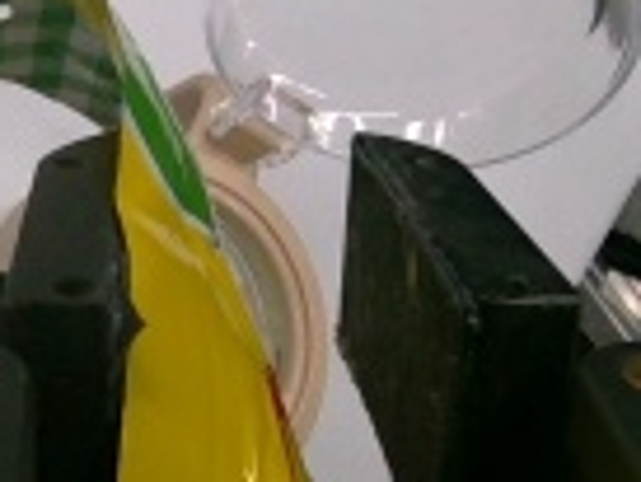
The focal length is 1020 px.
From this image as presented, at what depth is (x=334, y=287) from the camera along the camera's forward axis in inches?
14.44

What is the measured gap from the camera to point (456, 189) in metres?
0.101

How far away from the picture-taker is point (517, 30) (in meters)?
0.208

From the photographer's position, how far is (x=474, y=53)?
21.5cm

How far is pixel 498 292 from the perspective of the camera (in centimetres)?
8.2

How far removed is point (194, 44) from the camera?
1.143 ft

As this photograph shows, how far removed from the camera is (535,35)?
0.679 ft

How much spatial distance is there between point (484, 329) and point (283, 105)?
5.79 inches

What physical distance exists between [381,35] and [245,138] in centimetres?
3.8

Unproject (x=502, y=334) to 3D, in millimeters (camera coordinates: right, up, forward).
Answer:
(14, -7, 82)

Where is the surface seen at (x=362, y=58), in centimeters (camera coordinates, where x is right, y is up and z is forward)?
(0.8, 3.9, 22.0)

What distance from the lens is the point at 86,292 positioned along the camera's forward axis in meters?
0.080

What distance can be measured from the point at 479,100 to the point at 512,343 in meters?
0.146

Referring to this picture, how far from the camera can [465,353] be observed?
0.272ft

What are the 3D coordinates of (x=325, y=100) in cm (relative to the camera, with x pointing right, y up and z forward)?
(0.0, 3.1, 22.5)
